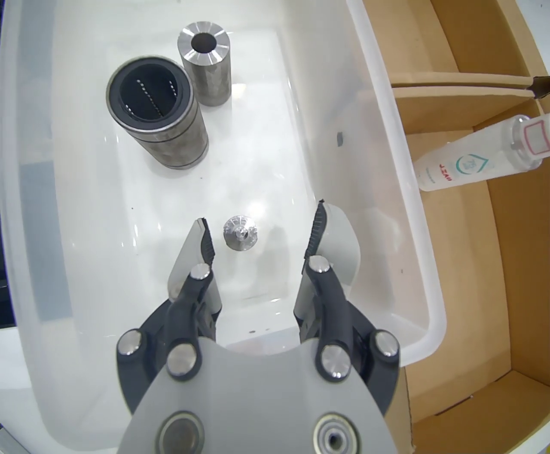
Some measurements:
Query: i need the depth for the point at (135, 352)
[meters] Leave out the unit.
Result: 0.062
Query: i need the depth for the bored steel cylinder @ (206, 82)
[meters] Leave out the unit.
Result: 0.156
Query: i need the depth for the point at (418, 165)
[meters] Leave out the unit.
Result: 0.196
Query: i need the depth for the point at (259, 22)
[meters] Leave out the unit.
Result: 0.195
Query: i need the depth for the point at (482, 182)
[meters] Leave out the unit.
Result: 0.223
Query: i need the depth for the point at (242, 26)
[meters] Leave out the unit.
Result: 0.195
